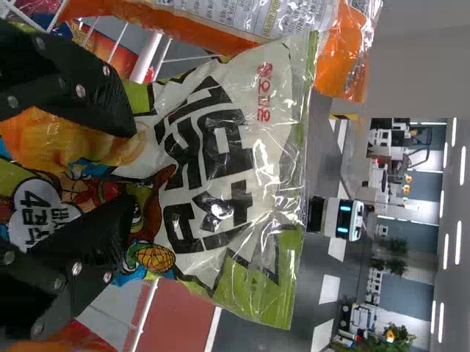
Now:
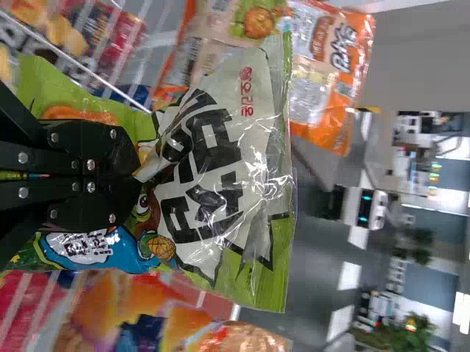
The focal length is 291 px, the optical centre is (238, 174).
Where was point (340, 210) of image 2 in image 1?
[320, 221]
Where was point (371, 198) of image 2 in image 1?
[351, 208]
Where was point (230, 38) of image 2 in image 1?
out of view
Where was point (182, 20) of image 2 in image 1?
out of view
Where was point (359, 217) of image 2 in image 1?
[338, 228]
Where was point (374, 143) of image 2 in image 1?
[350, 155]
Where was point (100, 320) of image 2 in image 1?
out of view
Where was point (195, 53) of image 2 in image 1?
out of view
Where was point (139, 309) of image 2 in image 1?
out of view
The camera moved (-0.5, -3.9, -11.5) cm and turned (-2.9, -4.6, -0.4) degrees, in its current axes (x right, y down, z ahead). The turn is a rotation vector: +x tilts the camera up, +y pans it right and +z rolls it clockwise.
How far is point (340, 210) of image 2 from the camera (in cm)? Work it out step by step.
Match in image 1: (320, 221)
Lens distortion: small
With the camera's turn undone = (320, 221) rotated by (2.9, 4.6, 0.4) degrees = (345, 208)
Disparity in x = 345 - 340 = 5 px, too small to triangulate
Depth ≈ 368.9 cm
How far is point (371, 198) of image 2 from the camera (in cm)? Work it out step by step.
Match in image 1: (351, 208)
Lens distortion: small
With the camera's turn undone = (351, 208) rotated by (2.9, 4.6, 0.4) degrees = (378, 195)
Disparity in x = 378 - 371 = 7 px, too small to triangulate
Depth ≈ 340.1 cm
